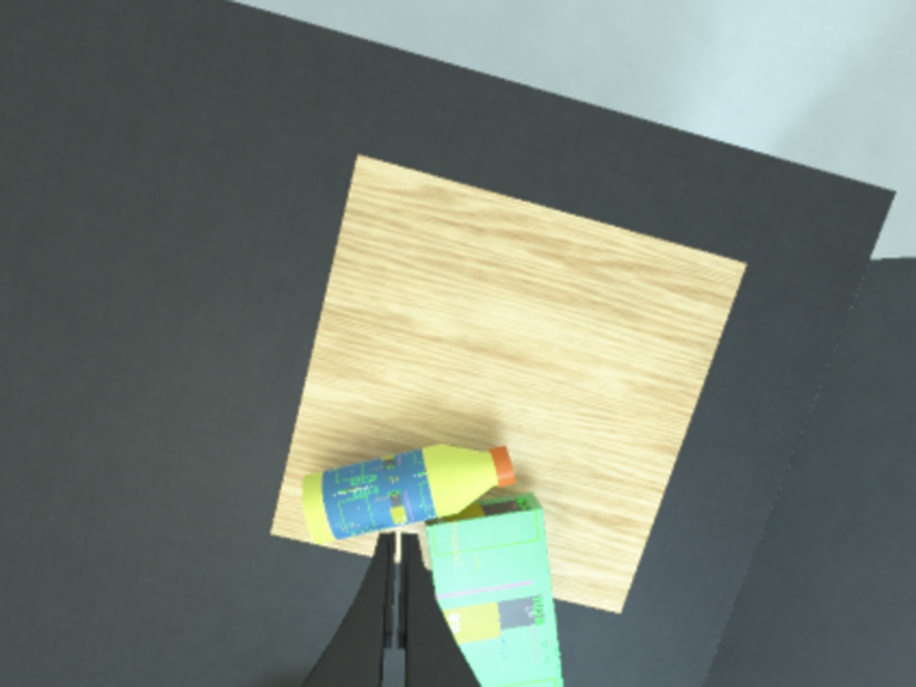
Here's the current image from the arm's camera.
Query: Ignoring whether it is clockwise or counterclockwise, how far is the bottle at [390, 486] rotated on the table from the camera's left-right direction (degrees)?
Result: 12
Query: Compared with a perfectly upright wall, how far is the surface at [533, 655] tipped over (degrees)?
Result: 90
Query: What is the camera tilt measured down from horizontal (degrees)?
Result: 81
